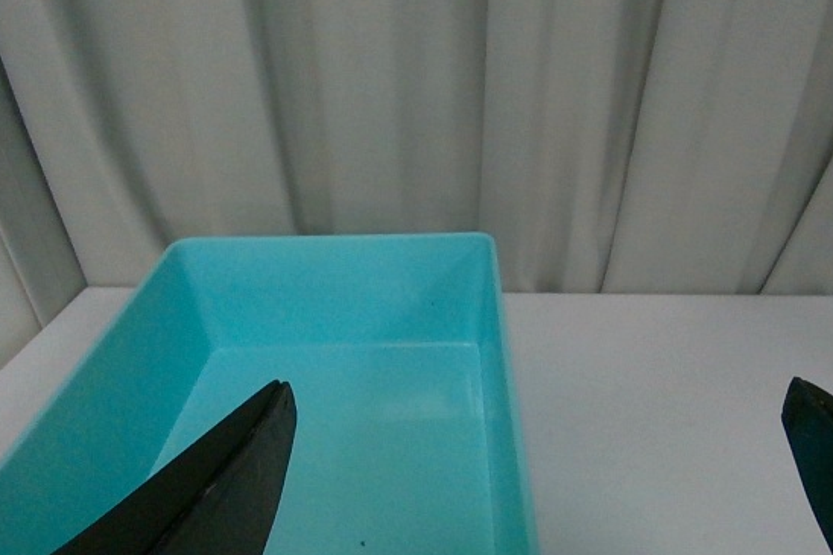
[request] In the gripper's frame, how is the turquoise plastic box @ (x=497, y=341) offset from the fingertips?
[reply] right: 0.5 cm, down: 16.2 cm, forward: 22.1 cm
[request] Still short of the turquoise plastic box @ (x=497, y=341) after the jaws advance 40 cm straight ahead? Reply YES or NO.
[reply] NO
